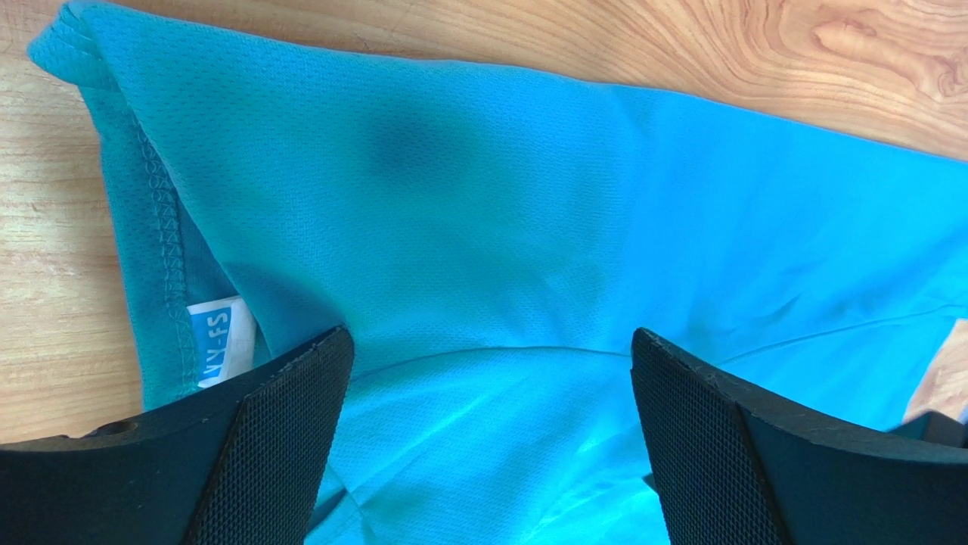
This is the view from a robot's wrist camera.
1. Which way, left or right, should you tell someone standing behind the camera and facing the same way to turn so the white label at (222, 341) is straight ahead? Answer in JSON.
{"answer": "left"}
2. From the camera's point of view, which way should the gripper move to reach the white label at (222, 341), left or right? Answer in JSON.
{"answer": "left"}
